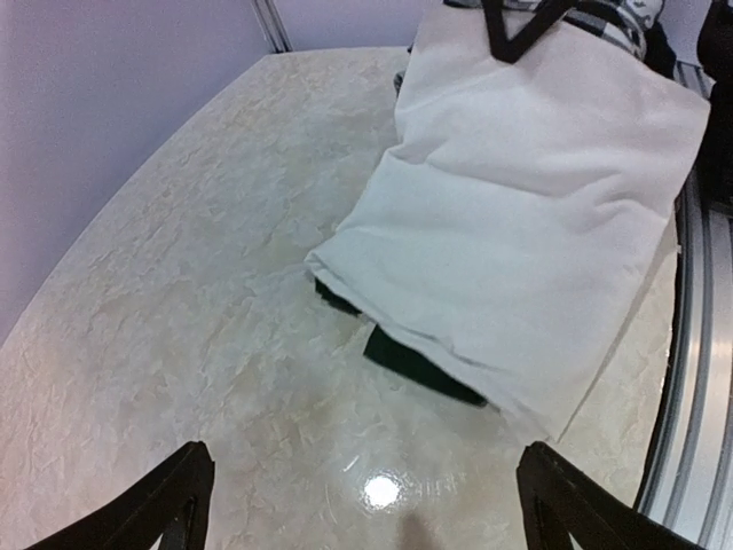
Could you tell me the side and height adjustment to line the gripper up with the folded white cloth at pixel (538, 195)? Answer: right by 10.9 cm; up by 3.4 cm
